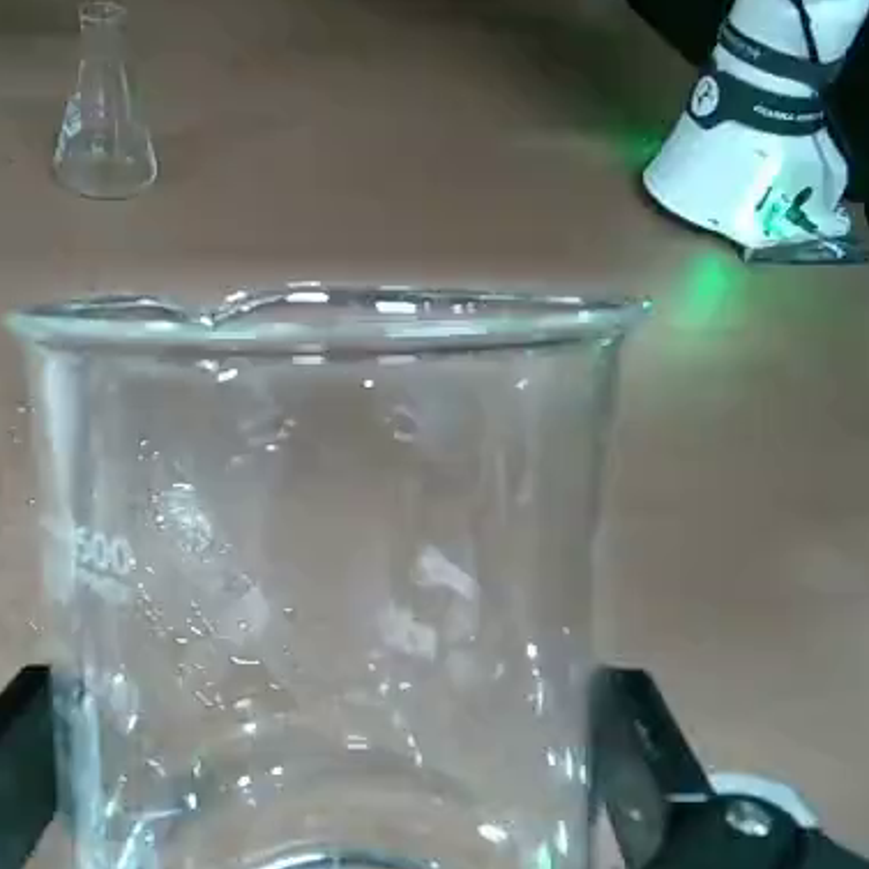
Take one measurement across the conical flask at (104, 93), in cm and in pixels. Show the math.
Actual size ~ 15.5 cm
Opposite edges: (104, 1), (104, 197)
Size in pixels = 197 - 1 = 196 px
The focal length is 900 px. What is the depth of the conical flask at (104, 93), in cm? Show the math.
Distance = focal length * actual size / size in pixels = 900 * 15.5 / 196 = 71.2 cm
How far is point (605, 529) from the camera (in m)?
0.586
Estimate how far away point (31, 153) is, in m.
0.786
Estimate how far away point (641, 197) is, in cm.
93.2
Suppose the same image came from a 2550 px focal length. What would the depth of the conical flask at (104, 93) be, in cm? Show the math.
Distance = focal length * actual size / size in pixels = 2550 * 15.5 / 196 = 201.7 cm
